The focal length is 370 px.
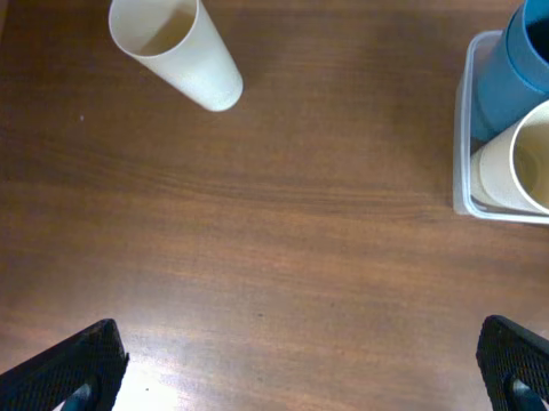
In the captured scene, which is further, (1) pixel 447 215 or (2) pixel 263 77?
(2) pixel 263 77

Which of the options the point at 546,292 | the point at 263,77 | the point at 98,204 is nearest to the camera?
the point at 546,292

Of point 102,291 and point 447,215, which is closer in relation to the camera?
point 447,215

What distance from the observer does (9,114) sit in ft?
1.939

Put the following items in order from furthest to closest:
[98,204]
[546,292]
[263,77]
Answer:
[98,204], [263,77], [546,292]

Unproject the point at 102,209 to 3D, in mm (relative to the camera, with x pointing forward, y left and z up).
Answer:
(535, 237, -6)

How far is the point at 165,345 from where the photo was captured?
0.491 meters

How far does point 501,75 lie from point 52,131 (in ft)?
1.914

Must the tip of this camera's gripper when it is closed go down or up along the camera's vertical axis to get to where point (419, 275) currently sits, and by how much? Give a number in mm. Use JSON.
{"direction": "down", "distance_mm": 50}

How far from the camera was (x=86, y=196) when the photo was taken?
1.782 ft

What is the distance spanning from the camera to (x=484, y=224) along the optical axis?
41.6 centimetres

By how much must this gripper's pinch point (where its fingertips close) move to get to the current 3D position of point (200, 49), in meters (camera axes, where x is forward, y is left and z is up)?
(0.281, 0.080, 0.189)

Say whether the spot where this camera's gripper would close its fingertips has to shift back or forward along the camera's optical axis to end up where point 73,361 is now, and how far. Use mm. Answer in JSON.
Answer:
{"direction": "back", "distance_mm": 17}

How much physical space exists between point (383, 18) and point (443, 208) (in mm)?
258

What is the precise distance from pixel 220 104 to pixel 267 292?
249mm

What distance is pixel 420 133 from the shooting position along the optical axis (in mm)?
445

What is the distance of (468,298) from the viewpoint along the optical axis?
412 millimetres

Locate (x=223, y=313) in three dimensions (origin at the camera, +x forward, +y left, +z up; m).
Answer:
(0.478, 0.064, -0.137)

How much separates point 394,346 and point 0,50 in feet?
2.360

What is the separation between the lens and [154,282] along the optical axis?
1.654ft

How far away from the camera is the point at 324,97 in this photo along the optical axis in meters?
0.479

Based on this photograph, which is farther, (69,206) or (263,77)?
(69,206)

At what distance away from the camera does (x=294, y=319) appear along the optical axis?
45.6cm

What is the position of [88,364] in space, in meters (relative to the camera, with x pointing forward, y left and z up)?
(0.083, 0.040, -0.035)

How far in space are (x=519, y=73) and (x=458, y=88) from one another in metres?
0.157

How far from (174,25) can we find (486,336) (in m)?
0.439

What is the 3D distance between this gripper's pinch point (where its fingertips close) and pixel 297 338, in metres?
0.381
